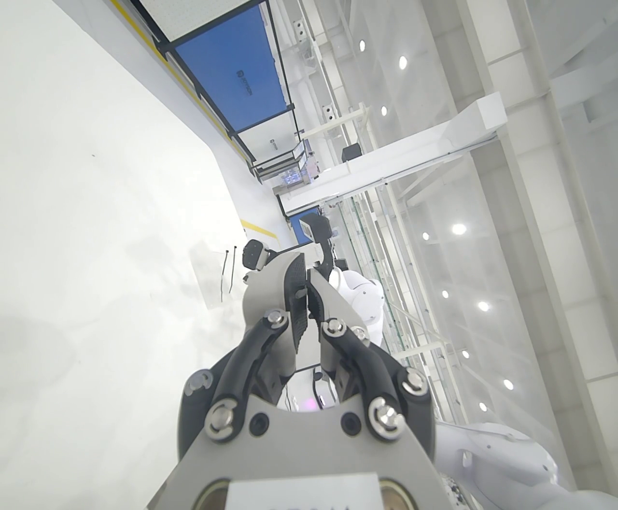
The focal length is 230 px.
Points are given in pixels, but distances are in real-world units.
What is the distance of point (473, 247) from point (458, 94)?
2103 mm

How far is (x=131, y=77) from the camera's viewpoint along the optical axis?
0.364m

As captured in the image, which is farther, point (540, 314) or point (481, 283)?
point (481, 283)

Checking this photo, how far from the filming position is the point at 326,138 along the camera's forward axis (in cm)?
467.5

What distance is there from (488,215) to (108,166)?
3.926 metres

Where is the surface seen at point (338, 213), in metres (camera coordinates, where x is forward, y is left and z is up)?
(5.062, -0.751, 1.317)

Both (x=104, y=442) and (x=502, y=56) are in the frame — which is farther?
(x=502, y=56)

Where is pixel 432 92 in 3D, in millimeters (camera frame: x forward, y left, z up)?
(3092, -1824, 2576)

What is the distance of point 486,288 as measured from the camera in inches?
131.68

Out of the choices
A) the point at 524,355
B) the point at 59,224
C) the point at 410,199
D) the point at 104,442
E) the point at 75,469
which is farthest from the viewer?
the point at 410,199

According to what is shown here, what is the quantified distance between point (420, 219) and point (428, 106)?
1870 mm

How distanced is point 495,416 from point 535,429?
0.795 meters

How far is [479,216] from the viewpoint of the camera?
3114mm

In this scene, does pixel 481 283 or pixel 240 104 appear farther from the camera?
pixel 481 283

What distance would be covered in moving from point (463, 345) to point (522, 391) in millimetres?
1101

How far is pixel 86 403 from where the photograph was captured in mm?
171

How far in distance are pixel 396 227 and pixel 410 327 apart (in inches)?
90.11

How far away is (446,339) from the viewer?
4.609m

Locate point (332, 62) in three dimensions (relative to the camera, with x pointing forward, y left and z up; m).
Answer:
(4.611, -0.568, 4.461)

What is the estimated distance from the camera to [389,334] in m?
5.079

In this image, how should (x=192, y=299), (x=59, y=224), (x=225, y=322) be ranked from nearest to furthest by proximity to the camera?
(x=59, y=224), (x=192, y=299), (x=225, y=322)

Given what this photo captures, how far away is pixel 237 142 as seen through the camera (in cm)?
300.3

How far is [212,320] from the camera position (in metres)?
0.370
